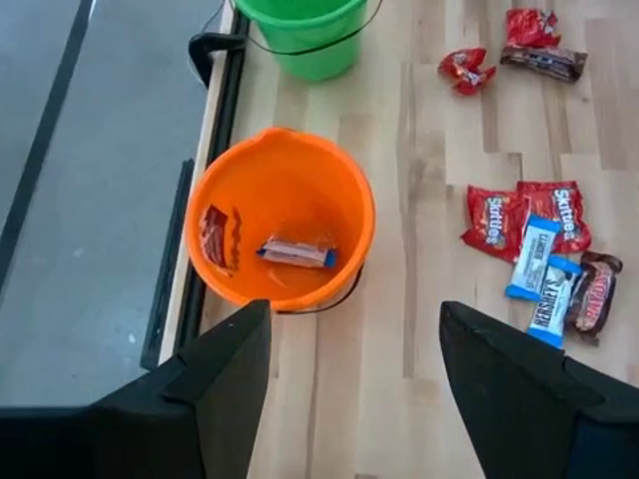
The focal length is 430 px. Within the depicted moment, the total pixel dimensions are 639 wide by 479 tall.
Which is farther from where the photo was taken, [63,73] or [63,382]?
[63,73]

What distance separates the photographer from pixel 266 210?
48.2cm

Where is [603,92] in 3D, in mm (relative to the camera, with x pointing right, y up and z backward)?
(347, 179, -525)

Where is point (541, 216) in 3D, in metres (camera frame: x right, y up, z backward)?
(0.245, 0.026, -0.477)

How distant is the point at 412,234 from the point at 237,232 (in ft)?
0.65

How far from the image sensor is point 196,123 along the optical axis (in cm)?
161.2

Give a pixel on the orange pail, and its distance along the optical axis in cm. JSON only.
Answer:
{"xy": [281, 218], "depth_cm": 49.7}

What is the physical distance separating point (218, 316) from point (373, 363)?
0.18 m

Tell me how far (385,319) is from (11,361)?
1.48 metres

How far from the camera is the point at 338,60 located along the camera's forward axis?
0.53 metres

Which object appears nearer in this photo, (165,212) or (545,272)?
(545,272)

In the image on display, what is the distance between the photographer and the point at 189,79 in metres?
1.68

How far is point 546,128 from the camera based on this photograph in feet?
1.70

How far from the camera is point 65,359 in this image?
1.39 m

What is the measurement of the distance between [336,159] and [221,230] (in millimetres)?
136

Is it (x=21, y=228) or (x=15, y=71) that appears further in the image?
(x=15, y=71)

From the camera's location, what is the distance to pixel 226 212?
440 millimetres

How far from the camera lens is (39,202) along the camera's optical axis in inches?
62.50
